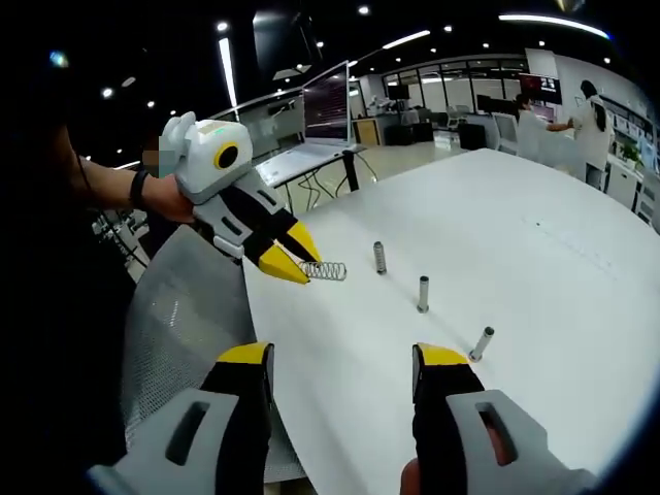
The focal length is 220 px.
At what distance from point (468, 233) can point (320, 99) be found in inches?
22.87

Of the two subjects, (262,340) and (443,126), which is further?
(443,126)

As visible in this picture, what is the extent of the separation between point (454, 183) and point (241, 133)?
61.1cm

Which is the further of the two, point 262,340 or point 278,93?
point 278,93

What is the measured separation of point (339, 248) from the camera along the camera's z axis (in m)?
0.44

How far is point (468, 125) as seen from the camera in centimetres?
320.3

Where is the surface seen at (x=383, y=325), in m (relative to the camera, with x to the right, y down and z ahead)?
(0.059, 0.097, 0.272)

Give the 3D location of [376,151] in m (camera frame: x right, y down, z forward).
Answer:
(0.848, -2.201, 4.373)

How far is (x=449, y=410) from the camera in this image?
0.162 ft

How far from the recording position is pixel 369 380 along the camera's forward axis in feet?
0.71

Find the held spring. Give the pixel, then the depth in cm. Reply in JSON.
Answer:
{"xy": [325, 270], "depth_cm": 20.3}

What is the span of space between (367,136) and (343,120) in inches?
194.42

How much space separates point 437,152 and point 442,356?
4357mm

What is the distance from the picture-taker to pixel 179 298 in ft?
0.88

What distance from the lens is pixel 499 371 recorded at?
16.9 centimetres

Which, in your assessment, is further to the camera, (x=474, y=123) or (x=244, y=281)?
(x=474, y=123)

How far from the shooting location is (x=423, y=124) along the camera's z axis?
4.26m

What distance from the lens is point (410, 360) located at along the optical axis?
22.2cm
